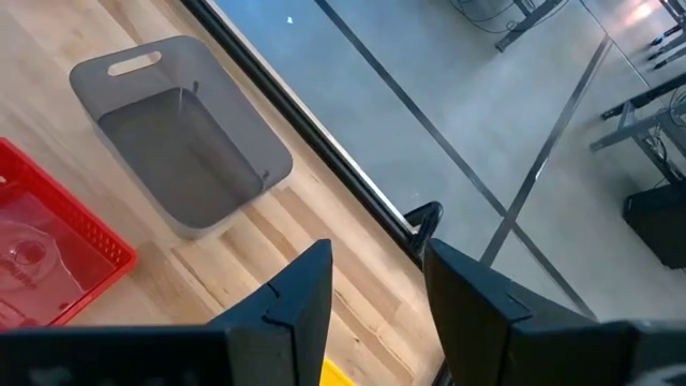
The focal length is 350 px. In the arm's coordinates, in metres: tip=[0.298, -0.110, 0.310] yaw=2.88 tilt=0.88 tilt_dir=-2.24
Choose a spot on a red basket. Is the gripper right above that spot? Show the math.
Red basket: at (65, 256)
Where the gripper would land: (229, 323)
Gap right in the image ≈ -0.160 m
Gap up in the image ≈ 0.053 m
Image right, in the arm's axes = (cos(yaw), sin(yaw)) = (cos(2.88), sin(2.88)) = (-0.966, 0.259)
Image up, in the arm's axes = (-sin(yaw), cos(yaw)) = (-0.259, -0.966)
Move = gap right × image right + gap up × image up = -0.160 × (-0.966, 0.259) + 0.053 × (-0.259, -0.966) = (0.141, -0.093) m
Target = tip + move = (0.298, -0.110) + (0.141, -0.093) = (0.439, -0.203) m
Distance to move = √(0.141² + (-0.093)²) = 0.169 m
Lined up (within 0.02 m)? 0.169 ≥ 0.02, so no
